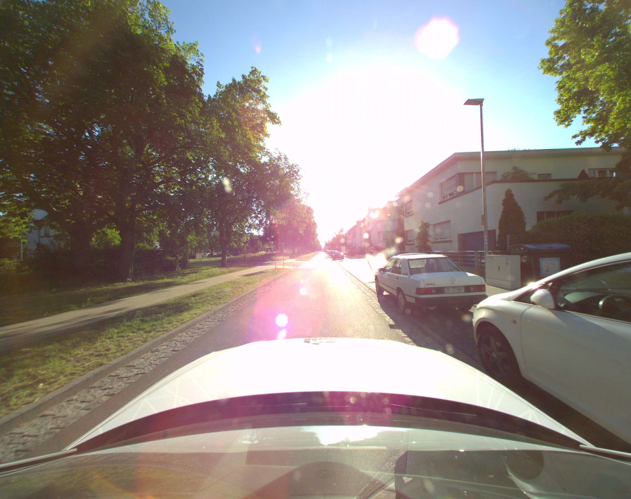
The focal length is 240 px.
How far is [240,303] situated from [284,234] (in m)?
44.1

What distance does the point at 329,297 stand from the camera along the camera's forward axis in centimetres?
778

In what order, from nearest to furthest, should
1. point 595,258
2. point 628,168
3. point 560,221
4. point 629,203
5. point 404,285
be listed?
point 595,258 < point 404,285 < point 560,221 < point 629,203 < point 628,168

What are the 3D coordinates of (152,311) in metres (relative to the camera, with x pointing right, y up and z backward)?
(-4.22, -1.59, -5.95)

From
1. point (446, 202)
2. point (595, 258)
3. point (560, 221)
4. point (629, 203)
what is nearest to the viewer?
point (595, 258)

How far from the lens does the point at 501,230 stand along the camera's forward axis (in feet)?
30.3

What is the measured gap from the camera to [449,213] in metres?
17.5

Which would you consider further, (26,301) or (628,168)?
(628,168)

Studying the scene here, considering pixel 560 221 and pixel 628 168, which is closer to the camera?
pixel 560 221

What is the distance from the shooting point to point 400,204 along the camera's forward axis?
38.0 meters

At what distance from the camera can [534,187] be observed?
12936 mm

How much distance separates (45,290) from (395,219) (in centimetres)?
3725

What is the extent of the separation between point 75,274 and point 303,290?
9.47 meters

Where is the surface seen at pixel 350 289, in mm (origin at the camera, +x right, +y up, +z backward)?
(1186, -1597, -9255)

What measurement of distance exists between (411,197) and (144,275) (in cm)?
2331

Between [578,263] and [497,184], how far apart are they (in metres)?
13.9

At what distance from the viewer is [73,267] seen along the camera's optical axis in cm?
978

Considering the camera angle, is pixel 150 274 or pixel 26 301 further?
pixel 150 274

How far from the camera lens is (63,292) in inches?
307

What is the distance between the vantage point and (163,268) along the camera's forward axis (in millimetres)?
15808

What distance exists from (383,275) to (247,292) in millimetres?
5126

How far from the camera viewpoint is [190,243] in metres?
53.4

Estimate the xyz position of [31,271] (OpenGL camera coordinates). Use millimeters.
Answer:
(-11085, -897, -9085)
